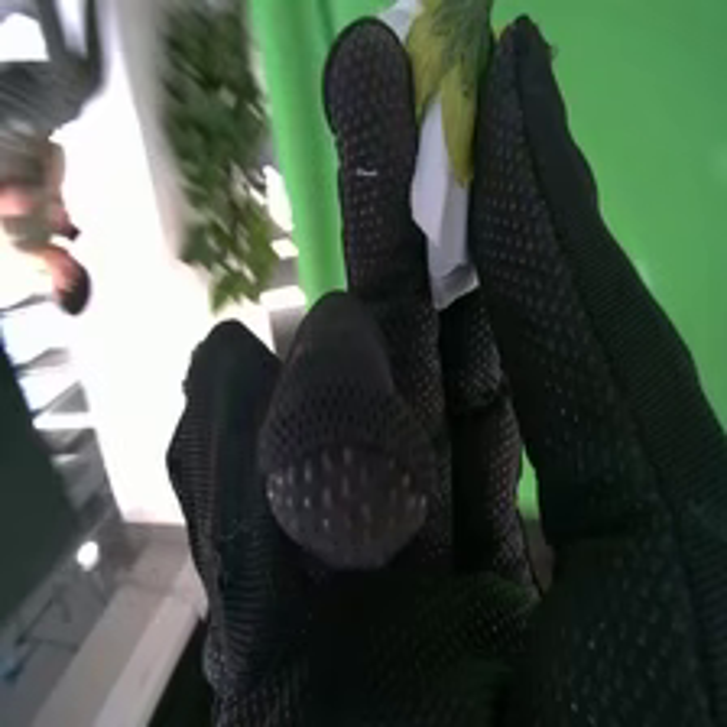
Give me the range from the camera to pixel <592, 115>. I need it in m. Around 0.946 meters
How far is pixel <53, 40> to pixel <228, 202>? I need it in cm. Around 113.6 centimeters
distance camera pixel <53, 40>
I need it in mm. Around 1690 millimeters
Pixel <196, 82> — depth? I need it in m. Around 2.551 meters
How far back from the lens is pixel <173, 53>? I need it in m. Around 2.544 meters
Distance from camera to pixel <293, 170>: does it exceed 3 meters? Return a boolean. False
